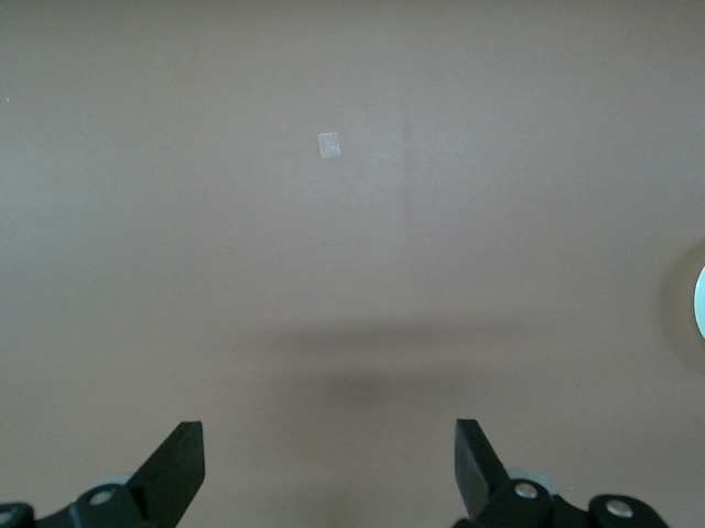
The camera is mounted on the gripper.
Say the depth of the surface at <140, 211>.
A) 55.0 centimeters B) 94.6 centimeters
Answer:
A)
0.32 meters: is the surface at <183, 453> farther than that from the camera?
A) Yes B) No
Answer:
B)
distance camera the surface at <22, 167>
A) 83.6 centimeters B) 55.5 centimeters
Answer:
B)
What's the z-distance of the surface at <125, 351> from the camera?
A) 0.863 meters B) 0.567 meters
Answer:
B)
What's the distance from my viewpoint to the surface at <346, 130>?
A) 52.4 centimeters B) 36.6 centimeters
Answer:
A)
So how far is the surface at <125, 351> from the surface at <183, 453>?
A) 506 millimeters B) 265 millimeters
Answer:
A)
